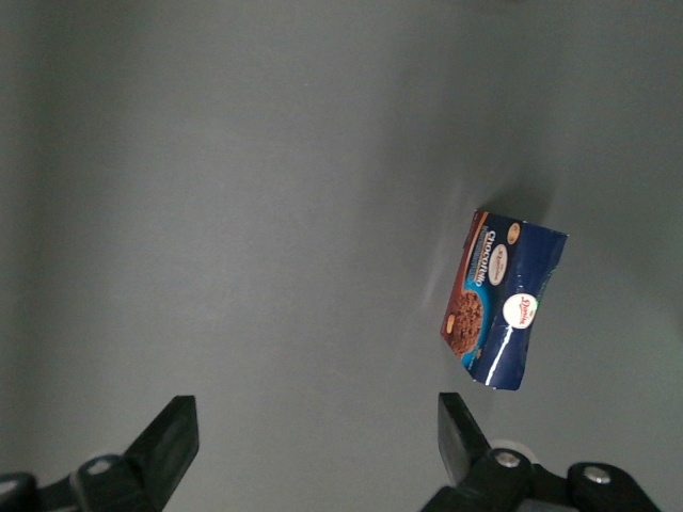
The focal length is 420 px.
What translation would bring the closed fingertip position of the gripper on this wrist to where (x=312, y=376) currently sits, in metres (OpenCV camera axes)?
(-0.025, 0.080, 0.315)

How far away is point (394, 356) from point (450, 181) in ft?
0.671

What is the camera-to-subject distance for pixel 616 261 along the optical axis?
44.6 centimetres

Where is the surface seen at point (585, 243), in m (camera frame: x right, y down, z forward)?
(0.258, -0.019, 0.440)

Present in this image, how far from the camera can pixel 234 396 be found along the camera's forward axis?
1.584 ft

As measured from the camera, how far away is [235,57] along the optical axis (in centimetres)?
41.0

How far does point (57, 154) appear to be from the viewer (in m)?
0.430

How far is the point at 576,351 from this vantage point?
18.22 inches

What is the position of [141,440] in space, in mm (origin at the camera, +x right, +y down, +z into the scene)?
(-58, 51, 117)

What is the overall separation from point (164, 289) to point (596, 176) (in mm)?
478

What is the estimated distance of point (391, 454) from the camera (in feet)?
1.635

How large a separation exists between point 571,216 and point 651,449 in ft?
0.997

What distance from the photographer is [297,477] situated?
0.504 m

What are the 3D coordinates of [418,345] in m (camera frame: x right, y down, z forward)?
(0.085, 0.095, 0.471)

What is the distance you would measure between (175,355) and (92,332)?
0.320 ft

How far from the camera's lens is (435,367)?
476 mm

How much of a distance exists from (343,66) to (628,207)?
33.2 centimetres

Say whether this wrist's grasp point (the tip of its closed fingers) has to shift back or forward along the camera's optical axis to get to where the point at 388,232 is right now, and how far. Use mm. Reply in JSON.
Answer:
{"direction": "forward", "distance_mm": 281}

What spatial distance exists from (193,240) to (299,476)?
31.0 cm

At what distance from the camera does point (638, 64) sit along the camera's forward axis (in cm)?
40.5

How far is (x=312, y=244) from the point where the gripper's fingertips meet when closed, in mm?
294

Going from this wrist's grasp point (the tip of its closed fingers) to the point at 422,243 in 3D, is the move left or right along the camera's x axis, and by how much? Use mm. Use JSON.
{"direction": "right", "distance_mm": 96}
